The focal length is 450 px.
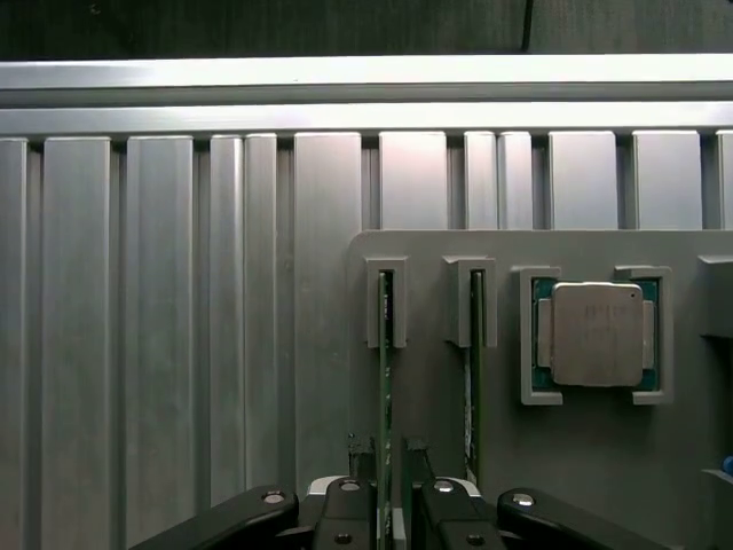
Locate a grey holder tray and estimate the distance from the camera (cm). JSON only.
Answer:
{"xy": [573, 460], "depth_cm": 19.9}

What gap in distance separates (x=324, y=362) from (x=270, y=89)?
0.429 ft

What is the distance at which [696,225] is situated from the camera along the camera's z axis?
208 mm

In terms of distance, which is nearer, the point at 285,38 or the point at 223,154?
the point at 223,154

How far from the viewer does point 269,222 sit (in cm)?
21.0

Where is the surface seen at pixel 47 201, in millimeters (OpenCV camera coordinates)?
(-150, -37, 211)

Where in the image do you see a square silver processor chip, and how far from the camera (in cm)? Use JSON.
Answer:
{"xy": [597, 335], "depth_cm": 18.6}

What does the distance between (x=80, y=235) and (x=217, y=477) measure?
0.426 ft

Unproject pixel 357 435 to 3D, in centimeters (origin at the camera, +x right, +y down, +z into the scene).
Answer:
(-0.3, 7.0, 20.3)

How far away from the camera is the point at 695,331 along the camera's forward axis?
7.89 inches

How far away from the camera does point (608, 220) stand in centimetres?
20.8

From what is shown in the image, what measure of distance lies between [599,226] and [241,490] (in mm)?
206

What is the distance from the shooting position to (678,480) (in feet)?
0.65

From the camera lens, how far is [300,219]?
209mm

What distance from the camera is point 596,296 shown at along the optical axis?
18.6 centimetres

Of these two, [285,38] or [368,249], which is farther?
[285,38]

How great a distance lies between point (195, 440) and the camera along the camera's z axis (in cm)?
20.8

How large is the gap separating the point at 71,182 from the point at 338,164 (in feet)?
0.41

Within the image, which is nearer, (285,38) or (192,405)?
(192,405)
